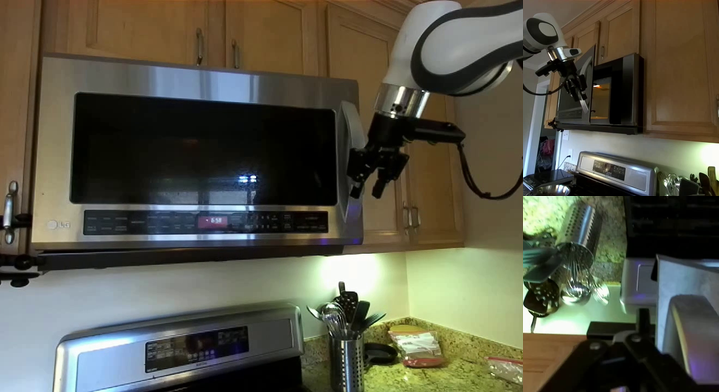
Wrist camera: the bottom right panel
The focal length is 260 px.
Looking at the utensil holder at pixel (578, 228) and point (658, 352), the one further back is the utensil holder at pixel (578, 228).
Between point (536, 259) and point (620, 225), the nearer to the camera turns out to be point (536, 259).
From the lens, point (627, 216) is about 85cm away.
